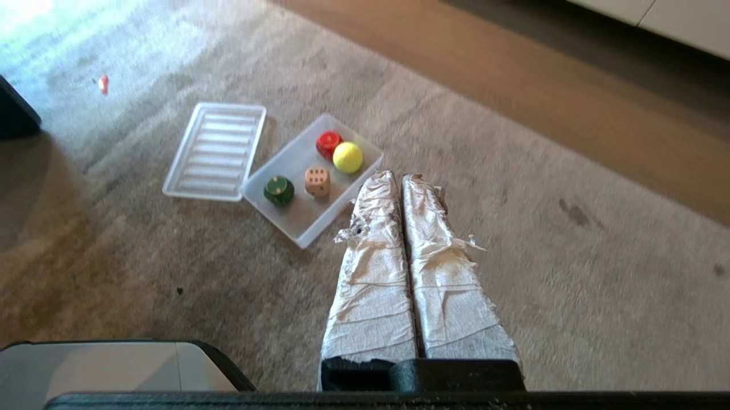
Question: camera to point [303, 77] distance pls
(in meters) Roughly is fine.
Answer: Its depth is about 1.01 meters.

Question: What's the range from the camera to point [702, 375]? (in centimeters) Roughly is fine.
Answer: Approximately 68 centimeters.

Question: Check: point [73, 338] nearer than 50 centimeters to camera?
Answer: no

